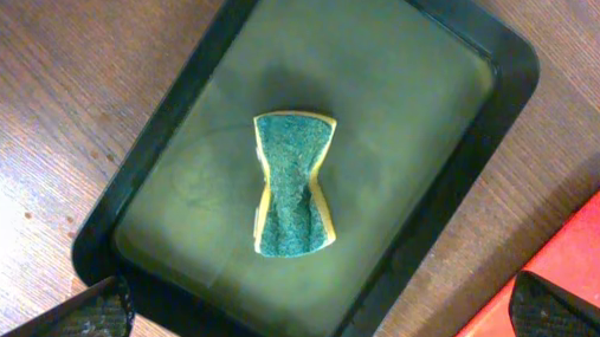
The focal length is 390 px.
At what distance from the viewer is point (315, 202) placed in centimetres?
25.3

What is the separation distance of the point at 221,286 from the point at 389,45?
0.686 feet

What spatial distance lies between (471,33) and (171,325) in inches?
10.93

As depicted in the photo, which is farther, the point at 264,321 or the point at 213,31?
the point at 264,321

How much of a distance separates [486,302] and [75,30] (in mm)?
355

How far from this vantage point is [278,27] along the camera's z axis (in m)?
0.26

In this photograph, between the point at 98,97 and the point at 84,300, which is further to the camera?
the point at 98,97

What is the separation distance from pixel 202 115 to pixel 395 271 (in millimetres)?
170

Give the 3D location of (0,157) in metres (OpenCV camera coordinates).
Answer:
(-0.198, -0.007, 0.265)

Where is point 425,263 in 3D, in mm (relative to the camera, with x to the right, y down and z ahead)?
(95, 72, 286)

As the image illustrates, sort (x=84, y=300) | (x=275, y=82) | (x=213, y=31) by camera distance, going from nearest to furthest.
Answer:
(x=84, y=300), (x=213, y=31), (x=275, y=82)

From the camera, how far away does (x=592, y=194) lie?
0.29 metres

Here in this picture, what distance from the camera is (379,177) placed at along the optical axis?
0.901 ft

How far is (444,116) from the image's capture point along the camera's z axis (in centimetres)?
27.2

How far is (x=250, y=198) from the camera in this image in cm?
27.3

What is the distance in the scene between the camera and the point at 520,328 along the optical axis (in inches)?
3.52

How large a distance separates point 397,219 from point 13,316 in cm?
27.5

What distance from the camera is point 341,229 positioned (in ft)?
0.91

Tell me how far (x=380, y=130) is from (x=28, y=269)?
0.26 m

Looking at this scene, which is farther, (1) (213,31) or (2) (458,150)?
(2) (458,150)

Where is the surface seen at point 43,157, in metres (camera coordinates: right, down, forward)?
(-0.171, -0.007, 0.266)

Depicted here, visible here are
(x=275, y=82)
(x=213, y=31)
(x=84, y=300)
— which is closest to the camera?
(x=84, y=300)

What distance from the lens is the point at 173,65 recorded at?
0.867 ft
